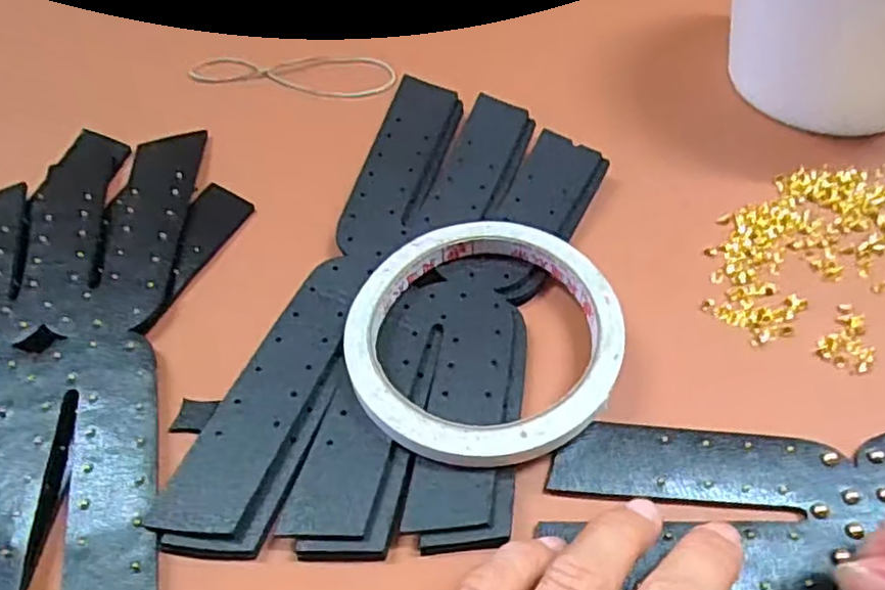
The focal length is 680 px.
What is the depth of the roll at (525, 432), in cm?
23.2
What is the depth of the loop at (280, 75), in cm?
33.6
